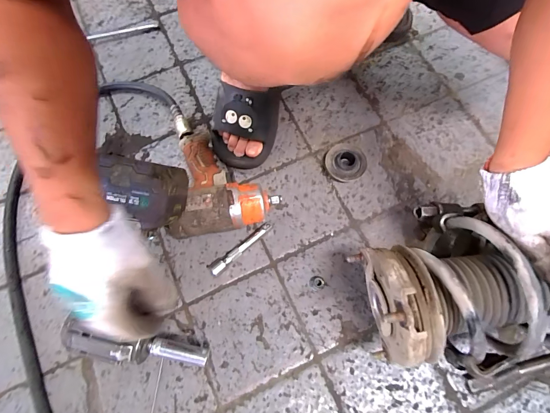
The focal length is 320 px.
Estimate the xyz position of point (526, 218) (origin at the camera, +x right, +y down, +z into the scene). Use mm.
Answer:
(272, 13, 350)

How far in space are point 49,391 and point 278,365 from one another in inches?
13.46

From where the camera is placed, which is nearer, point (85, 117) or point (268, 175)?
point (85, 117)

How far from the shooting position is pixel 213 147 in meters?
0.593

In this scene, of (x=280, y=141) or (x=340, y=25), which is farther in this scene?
(x=280, y=141)

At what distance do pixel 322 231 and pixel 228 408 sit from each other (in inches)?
11.71

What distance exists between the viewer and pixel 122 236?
11.71 inches

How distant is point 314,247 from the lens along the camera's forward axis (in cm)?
53.7

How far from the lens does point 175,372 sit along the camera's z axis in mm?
480

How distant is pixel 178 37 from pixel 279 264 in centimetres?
52.9

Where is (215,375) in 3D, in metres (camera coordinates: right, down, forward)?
(-0.088, 0.249, 0.477)

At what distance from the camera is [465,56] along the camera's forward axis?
672 mm

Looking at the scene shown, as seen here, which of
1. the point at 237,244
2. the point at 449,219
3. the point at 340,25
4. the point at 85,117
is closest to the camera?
the point at 340,25

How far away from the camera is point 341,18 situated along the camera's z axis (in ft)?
0.539

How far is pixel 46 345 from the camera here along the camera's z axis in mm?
498

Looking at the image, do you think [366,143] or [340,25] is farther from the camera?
[366,143]

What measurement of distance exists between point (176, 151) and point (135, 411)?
41.9cm

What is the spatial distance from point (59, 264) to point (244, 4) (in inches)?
10.89

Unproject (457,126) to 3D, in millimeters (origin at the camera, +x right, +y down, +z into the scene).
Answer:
(347, -152, 612)

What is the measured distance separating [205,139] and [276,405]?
0.438m

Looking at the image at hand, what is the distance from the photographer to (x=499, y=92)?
2.093ft

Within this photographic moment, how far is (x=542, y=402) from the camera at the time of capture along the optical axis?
0.454 metres

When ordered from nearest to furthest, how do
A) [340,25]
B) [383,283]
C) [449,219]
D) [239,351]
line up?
[340,25], [383,283], [449,219], [239,351]
